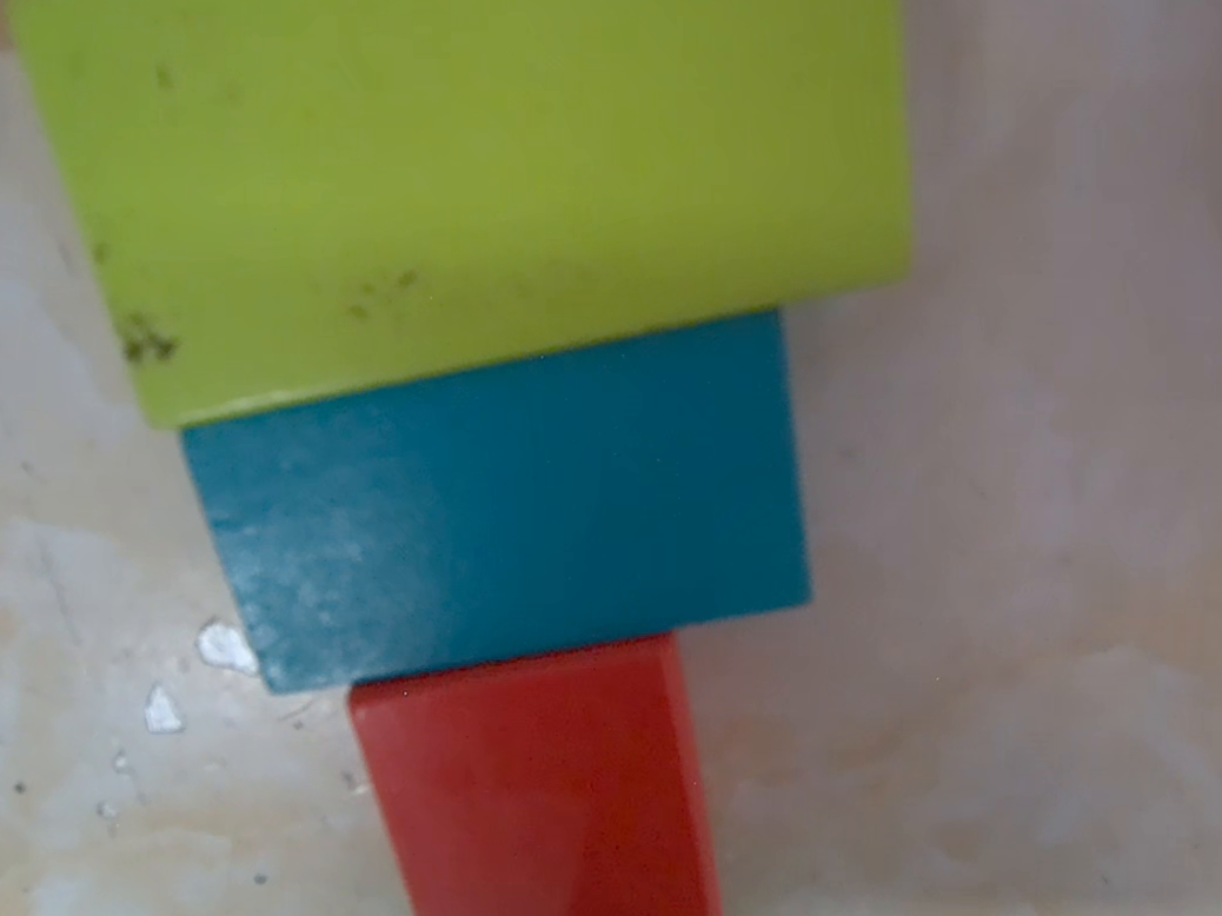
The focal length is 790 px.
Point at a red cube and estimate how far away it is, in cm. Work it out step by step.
Pixel: (543, 805)
Edges: (389, 839), (701, 785)
Apparent size = √((701 - 389)² + (839 - 785)²) = 317 px
Physical size ≈ 3.0 cm
Depth = focal length × physical size / apparent size = 790 × 3.0 / 317 = 7.5 cm
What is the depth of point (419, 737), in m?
0.071
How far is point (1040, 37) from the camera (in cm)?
6.7
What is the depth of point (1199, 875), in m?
0.092
